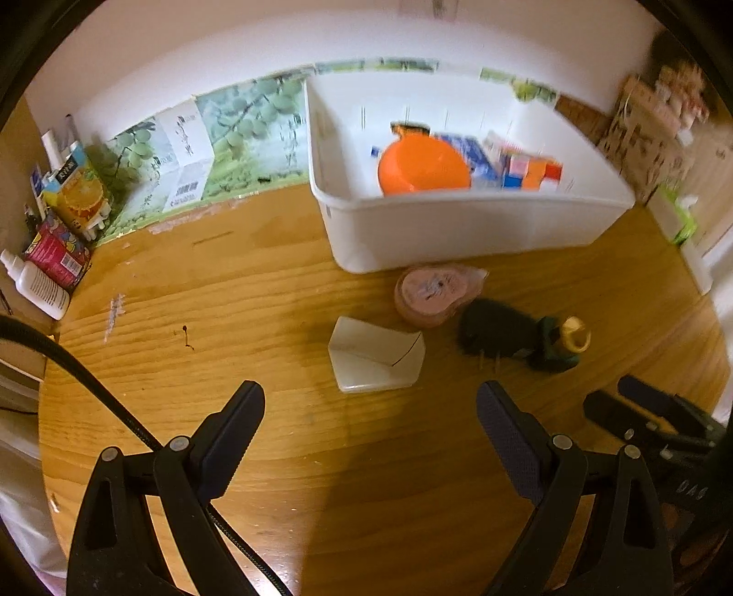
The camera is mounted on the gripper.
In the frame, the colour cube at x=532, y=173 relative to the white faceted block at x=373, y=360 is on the right.
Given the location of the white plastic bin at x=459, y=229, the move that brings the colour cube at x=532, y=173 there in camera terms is 3.4 inches left, 2.7 inches down and 0.8 inches back.
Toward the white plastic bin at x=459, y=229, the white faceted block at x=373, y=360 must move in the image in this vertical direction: up.
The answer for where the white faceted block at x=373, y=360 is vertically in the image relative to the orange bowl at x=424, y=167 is down.
